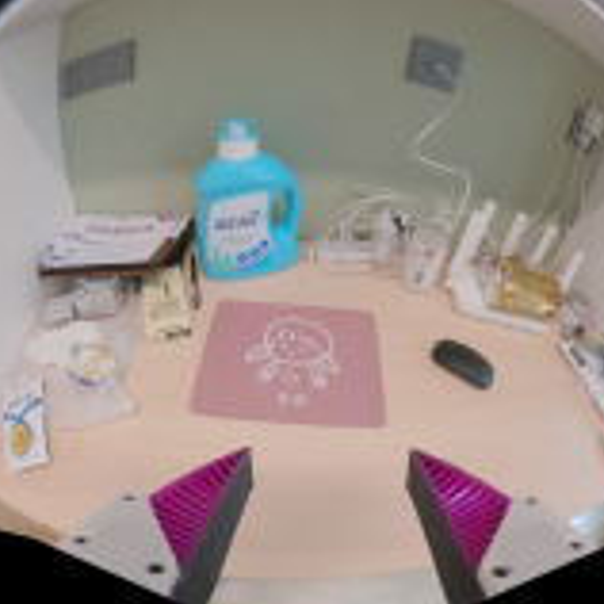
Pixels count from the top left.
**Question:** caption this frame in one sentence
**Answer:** A two-jawed gripper faces a light wooden desk holding a mouse pad, a computer mouse, a detergent bottle, a router and assorted small items.

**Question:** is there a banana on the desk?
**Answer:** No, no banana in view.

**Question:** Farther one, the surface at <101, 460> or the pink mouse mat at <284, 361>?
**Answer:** pink mouse mat at <284, 361>

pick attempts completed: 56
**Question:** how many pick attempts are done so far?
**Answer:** 56 pick attempts have been completed.

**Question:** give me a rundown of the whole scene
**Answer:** A light wooden desk sits against a green wall, with a pink mat in the middle and a black mouse to its right. A blue detergent bottle stands behind the mat, with papers and small packages on the left and cables and a white router on the right. Two gripper jaws with magenta inner surfaces reach in from the bottom.

